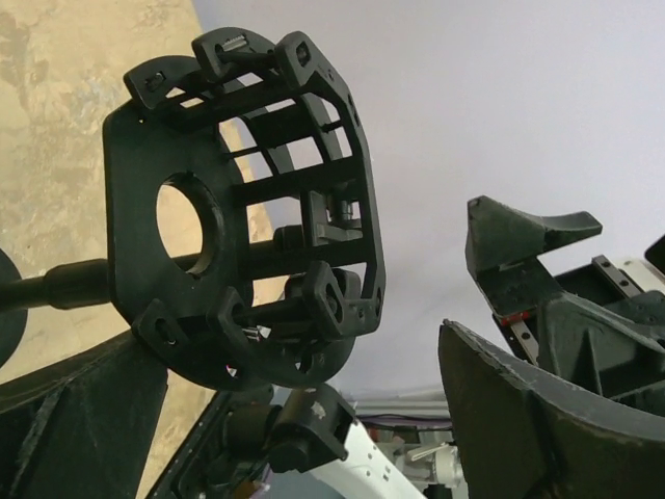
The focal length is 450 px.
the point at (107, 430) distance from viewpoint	3.9in
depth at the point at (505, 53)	21.4in
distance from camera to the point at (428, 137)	24.2in
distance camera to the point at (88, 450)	3.6in
